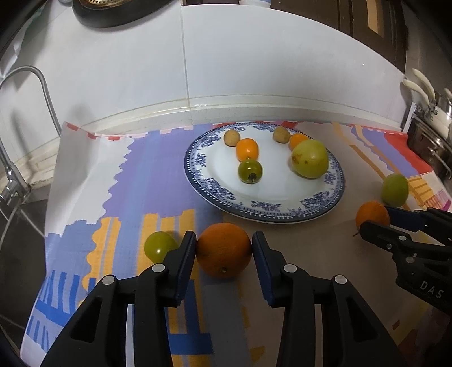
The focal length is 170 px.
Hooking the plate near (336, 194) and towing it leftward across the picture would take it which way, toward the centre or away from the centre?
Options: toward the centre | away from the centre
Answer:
toward the centre
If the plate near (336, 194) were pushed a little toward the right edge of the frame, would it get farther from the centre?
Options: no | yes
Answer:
yes
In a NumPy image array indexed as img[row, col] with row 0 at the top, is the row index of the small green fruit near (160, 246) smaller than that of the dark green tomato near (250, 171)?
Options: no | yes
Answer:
no
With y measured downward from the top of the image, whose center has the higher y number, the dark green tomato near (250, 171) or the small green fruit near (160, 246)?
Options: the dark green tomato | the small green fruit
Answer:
the small green fruit
